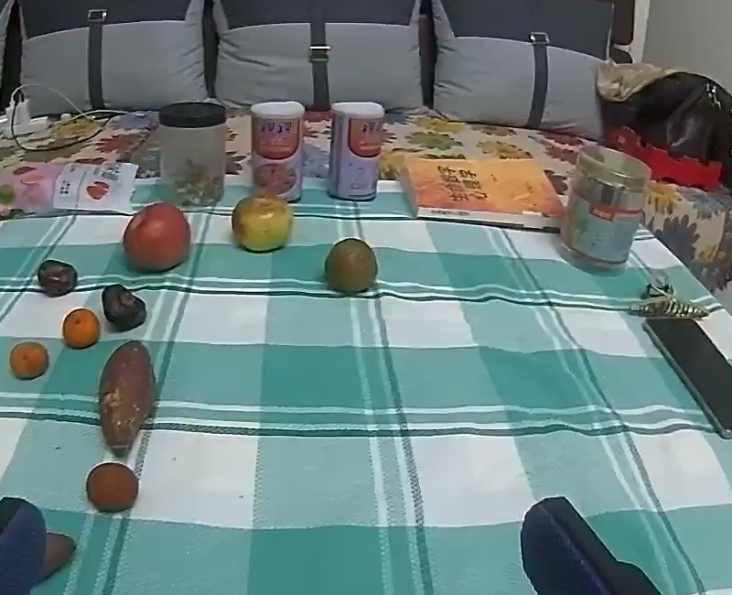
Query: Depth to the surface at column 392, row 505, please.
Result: around 12.9 inches
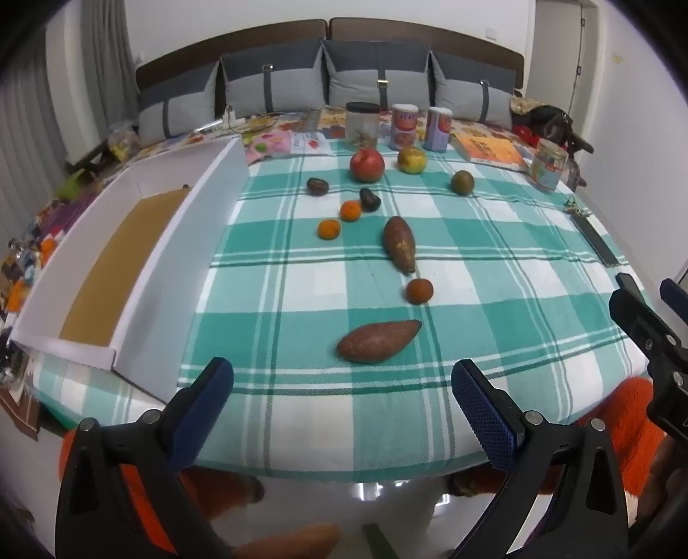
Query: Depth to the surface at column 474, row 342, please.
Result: around 10.5 inches
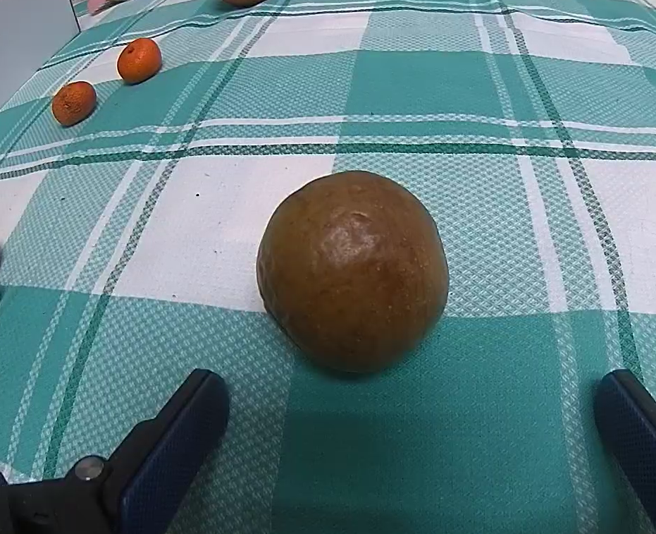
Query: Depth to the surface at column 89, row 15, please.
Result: around 18.0 inches
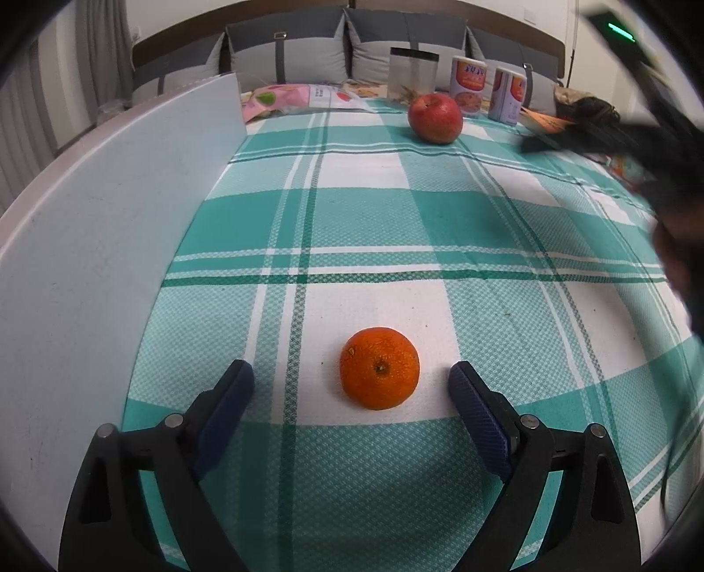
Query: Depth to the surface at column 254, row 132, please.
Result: around 12.8 inches
